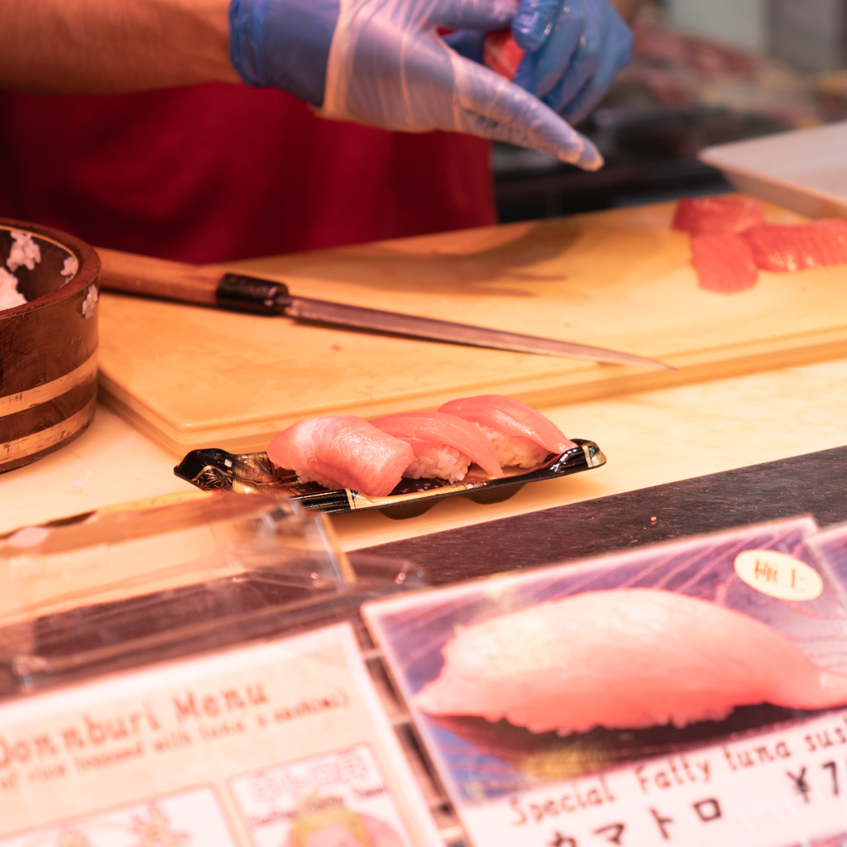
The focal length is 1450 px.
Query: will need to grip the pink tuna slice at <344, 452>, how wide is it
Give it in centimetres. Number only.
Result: 3
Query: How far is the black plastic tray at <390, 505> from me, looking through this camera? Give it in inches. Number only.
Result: 26
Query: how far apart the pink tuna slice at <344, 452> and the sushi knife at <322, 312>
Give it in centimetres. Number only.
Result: 21
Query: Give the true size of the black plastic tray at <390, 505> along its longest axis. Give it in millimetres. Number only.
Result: 195
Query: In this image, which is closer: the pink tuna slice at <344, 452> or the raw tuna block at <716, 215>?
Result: pink tuna slice
